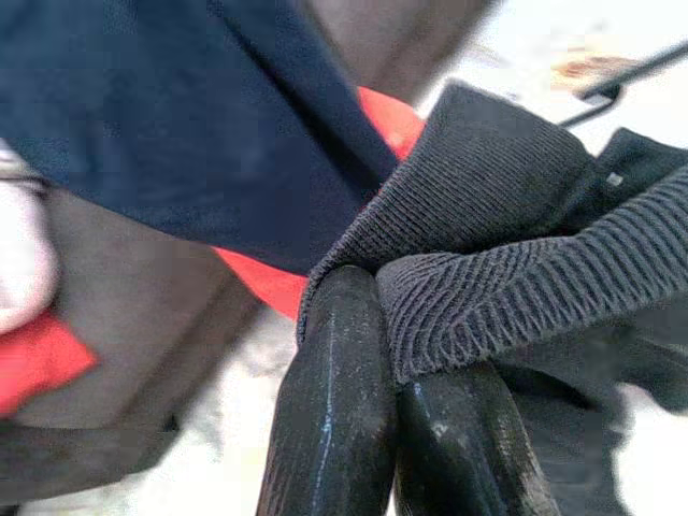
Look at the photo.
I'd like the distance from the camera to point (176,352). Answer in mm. Roughly 800 millimeters.
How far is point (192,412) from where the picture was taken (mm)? Roughly 960 millimeters.
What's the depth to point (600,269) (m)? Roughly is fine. Roughly 0.06 meters.
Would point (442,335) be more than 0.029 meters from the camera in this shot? Yep.
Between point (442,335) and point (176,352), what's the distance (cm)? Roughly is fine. Roughly 82 centimeters.
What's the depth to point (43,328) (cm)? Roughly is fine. Roughly 62 centimeters.
